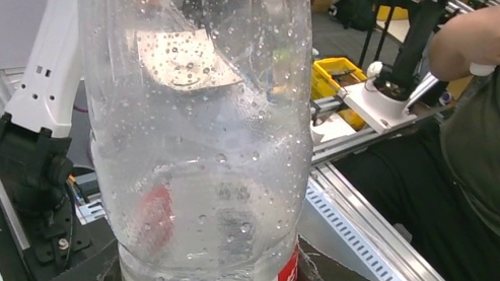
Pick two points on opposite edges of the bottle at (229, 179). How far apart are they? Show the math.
True size ≈ 5.0 cm
Opposite edges: (99, 181), (308, 179)
Size in pixels = √((308 − 99)² + (181 − 179)²) = 209 px
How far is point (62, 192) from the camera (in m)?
0.536
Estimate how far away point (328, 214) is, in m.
0.711
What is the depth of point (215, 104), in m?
0.080
